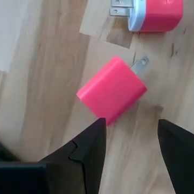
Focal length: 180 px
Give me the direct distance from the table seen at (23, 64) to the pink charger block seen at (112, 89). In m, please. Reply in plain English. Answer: Roughly 0.083 m.
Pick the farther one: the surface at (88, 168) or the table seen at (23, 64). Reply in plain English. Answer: I think the table seen at (23, 64).
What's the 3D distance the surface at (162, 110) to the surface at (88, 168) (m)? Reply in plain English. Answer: I get 0.115 m.
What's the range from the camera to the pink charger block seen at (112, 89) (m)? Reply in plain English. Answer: Somewhere near 0.123 m.
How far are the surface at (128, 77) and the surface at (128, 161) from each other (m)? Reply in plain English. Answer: I'd say 0.082 m.
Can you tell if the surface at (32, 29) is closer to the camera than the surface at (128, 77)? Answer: no
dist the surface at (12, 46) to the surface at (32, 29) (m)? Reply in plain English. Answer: The distance is about 0.021 m.
